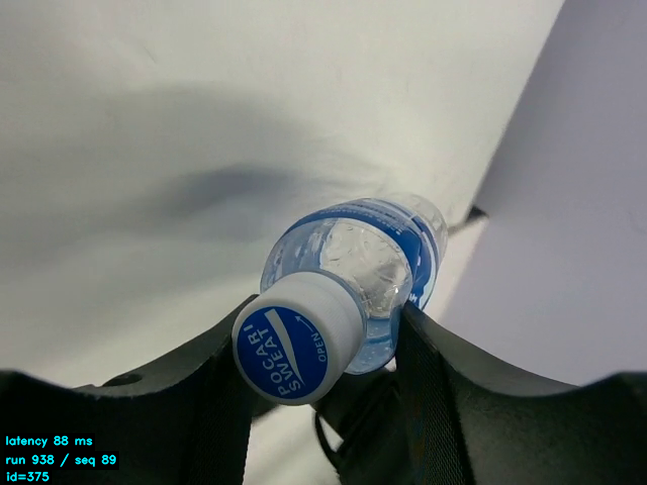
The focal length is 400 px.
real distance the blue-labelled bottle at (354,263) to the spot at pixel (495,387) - 7 cm
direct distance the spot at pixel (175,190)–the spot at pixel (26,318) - 8 cm
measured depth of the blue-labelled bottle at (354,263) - 13 cm
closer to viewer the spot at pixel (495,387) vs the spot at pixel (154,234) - the spot at pixel (495,387)
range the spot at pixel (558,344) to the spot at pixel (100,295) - 52 cm
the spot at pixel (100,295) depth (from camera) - 18 cm
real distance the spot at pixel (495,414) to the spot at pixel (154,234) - 16 cm
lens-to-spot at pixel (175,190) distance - 18 cm
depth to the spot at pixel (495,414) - 6 cm
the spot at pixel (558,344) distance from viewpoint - 50 cm
